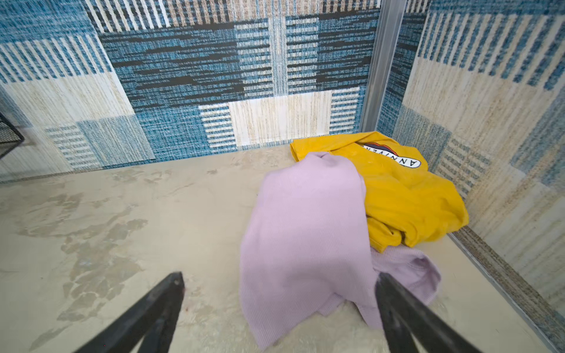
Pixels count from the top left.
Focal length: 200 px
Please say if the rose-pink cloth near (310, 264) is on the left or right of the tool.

Right

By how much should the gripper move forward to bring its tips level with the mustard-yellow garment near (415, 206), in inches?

Approx. 5.6 inches

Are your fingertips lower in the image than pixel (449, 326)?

No

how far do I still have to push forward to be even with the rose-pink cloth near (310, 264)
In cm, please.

Approx. 9.1 centimeters

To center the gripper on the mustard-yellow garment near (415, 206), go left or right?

Right

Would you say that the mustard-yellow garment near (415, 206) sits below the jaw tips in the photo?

No

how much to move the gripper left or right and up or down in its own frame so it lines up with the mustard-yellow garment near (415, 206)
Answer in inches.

6.8 inches right and 2.3 inches down

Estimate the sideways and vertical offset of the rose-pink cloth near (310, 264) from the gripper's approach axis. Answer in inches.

1.4 inches right and 3.7 inches down

